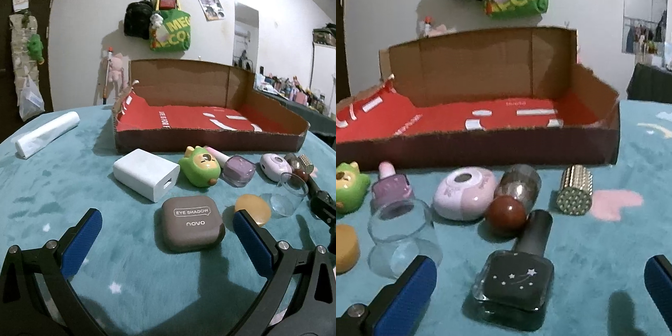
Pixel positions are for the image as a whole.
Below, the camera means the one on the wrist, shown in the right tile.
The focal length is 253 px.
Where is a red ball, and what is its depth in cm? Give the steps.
Location: (506, 214)
Edge pixels: (499, 230), (515, 198)
Span in pixels = √((515 − 499)² + (230 − 198)²) = 36 px
Physical span ≈ 2.2 cm
Distance from the camera = focal length × physical span / span in pixels = 253 × 2.2 / 36 = 15.5 cm
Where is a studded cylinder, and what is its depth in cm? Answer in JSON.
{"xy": [574, 190], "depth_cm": 17.1}
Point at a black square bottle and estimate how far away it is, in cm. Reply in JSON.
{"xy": [516, 276], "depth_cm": 11.0}
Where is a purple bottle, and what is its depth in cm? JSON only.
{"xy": [391, 190], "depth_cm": 17.3}
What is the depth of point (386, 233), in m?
0.117
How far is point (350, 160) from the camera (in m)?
0.218
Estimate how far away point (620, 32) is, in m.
1.208
